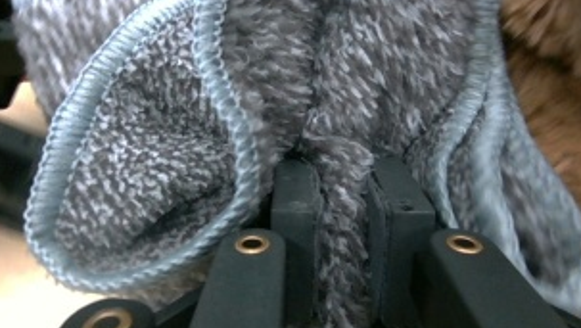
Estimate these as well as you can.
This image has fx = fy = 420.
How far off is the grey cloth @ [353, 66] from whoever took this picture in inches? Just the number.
4.1

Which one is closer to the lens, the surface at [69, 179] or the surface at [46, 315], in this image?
surface at [69, 179]

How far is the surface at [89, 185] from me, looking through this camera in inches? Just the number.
3.7

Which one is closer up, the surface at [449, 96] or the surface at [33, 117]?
surface at [449, 96]

